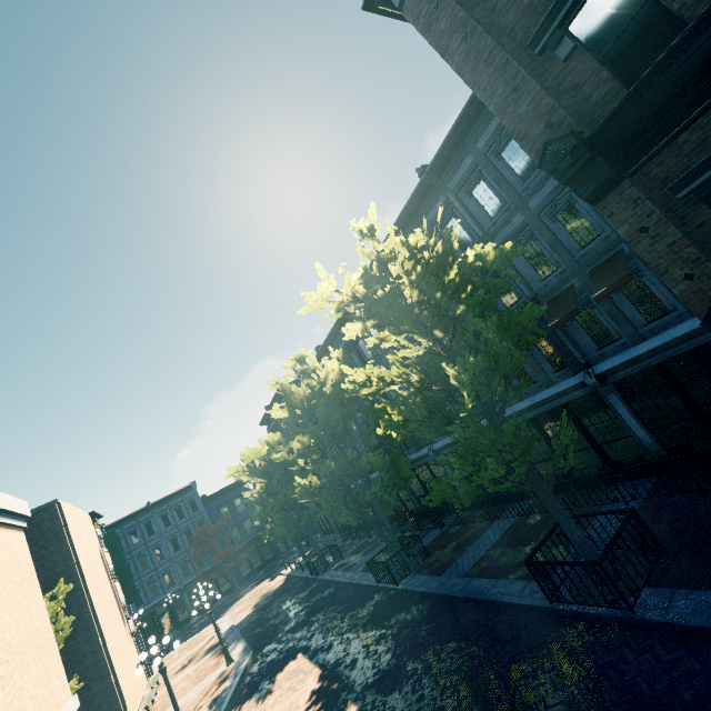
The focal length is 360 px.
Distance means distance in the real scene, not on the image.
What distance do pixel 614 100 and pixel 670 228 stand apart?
259 centimetres

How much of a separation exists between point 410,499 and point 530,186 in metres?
19.8

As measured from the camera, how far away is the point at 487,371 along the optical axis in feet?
26.9

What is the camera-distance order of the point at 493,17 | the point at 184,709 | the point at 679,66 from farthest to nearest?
the point at 184,709 → the point at 493,17 → the point at 679,66

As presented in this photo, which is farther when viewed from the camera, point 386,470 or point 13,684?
point 386,470

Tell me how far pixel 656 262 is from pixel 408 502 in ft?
70.8

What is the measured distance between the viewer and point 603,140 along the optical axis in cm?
661

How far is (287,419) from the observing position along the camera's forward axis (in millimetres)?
16344

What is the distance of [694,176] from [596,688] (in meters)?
8.95

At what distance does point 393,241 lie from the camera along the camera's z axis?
323 inches

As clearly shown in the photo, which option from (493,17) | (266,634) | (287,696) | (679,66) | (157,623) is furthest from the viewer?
(157,623)

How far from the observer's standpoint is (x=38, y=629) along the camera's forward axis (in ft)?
37.7

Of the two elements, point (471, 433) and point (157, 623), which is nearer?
point (471, 433)

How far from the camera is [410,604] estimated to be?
1298 cm

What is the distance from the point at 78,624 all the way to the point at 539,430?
23889 millimetres

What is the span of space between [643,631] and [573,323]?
879 centimetres

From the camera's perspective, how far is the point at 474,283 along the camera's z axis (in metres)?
8.71

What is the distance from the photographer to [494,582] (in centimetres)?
1081

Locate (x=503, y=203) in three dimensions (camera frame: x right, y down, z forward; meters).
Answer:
(5.41, -5.53, 12.97)

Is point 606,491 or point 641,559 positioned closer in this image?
point 641,559

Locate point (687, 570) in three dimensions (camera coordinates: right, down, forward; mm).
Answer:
(6708, 4349, 7191)

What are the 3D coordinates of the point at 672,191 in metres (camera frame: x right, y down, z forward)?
(5.64, -2.91, 6.32)

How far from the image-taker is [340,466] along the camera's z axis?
1555 centimetres
